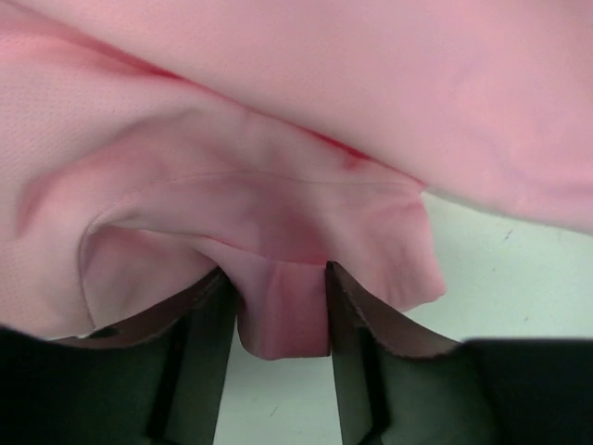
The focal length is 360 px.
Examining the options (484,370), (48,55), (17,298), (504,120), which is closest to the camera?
(484,370)

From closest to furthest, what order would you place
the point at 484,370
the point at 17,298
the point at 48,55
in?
the point at 484,370
the point at 48,55
the point at 17,298

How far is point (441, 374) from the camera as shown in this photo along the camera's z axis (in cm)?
3.6

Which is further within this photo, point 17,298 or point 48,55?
point 17,298

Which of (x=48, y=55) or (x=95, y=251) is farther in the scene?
(x=95, y=251)

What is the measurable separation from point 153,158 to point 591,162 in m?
0.228

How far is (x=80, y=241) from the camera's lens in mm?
120

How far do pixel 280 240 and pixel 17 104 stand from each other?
0.096 meters

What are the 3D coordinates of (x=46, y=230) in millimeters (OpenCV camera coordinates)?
(-81, 2, 117)

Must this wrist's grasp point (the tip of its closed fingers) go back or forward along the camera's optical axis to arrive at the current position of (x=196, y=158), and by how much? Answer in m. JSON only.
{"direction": "back", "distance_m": 0.020}

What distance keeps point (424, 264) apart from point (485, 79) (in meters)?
0.088

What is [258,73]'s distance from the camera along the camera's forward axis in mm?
120

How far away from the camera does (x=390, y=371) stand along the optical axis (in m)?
0.044

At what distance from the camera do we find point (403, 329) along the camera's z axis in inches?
3.16

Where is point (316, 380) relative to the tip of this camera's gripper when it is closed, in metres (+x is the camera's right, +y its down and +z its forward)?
(0.017, 0.065, 0.043)

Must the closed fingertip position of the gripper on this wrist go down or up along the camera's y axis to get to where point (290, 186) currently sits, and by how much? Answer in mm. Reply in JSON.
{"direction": "up", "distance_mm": 33}

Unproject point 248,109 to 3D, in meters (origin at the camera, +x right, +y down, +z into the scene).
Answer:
(-0.016, -0.040, 0.127)

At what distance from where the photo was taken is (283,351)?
0.147 meters

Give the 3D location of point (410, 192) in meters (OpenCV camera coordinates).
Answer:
(0.052, -0.015, 0.163)

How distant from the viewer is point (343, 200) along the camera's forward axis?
152 millimetres

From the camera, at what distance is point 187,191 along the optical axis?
0.425ft

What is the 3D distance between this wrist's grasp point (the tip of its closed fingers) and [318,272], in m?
0.017

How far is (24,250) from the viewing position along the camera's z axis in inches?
4.63

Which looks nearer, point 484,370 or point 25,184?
point 484,370

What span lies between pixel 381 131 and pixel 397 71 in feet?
0.080

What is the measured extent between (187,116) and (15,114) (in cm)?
4.8

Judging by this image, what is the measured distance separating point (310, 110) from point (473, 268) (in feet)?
0.453
